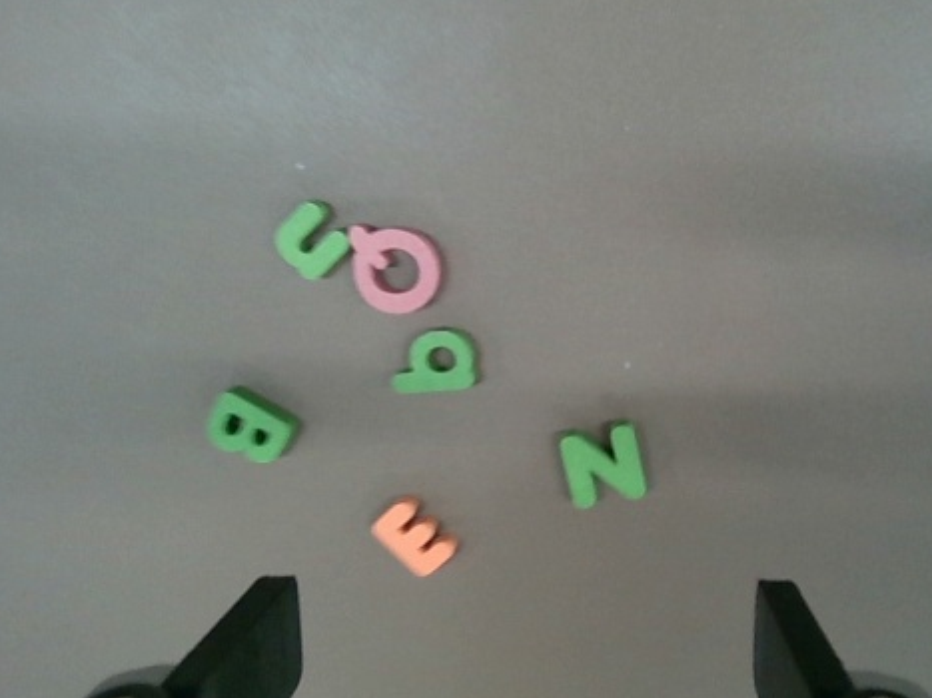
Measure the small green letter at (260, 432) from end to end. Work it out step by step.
Actual size ≈ 3.3 cm
Edges: (214, 409), (287, 446)
Size in pixels = √((287 − 214)² + (446 − 409)²) = 82 px
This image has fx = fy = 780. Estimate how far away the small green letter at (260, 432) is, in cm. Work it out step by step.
Distance from the camera = focal length × actual size / size in pixels = 780 × 3.3 / 82 = 31.4 cm
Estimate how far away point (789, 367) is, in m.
0.301
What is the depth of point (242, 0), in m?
0.278
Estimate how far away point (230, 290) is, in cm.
30.6
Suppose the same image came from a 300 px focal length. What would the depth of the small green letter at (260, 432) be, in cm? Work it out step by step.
Distance from the camera = focal length × actual size / size in pixels = 300 × 3.3 / 82 = 12.1 cm
